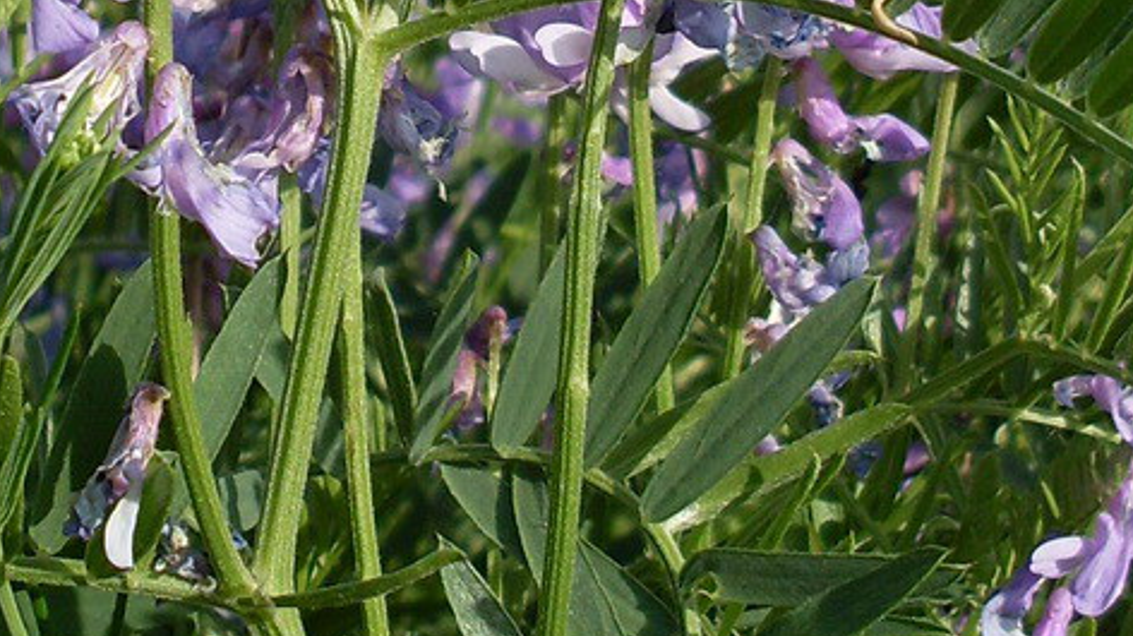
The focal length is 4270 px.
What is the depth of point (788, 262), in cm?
30.9
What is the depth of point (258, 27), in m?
0.300
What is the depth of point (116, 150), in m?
0.271
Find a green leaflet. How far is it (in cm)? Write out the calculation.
Location: (750, 404)
Endpoints: (646, 510), (874, 284)
Span in the image = sqrt((874 - 646)^2 + (510 - 284)^2) = 321 px
True span: about 2.1 cm
Distance from the camera = focal length * true span / span in the image = 4270 * 2.1 / 321 = 27.9 cm
